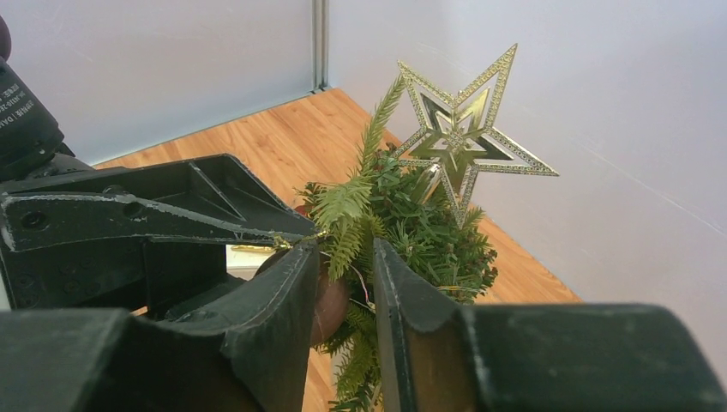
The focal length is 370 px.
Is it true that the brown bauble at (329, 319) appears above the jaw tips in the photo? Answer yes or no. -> No
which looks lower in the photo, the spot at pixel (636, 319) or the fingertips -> The spot at pixel (636, 319)
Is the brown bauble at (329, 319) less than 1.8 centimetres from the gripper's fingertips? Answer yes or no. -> No
